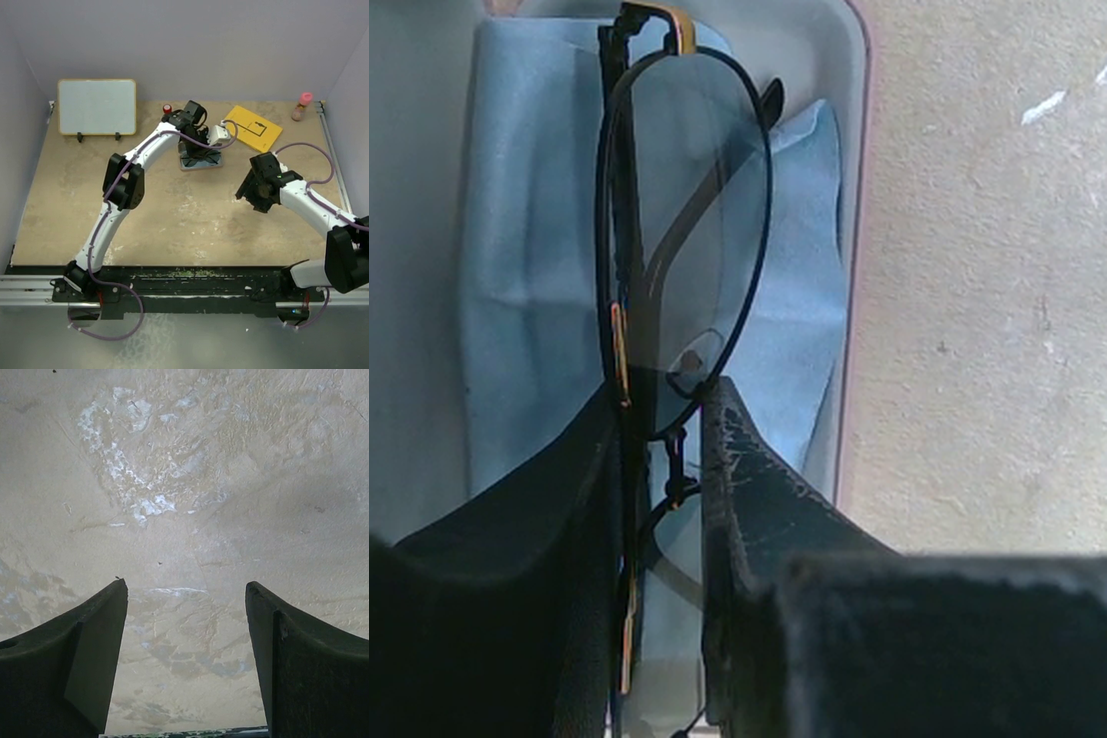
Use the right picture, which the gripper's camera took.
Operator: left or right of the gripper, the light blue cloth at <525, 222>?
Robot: left
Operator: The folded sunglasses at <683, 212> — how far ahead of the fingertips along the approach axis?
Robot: approximately 2 cm
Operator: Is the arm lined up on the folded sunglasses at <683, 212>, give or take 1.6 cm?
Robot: no
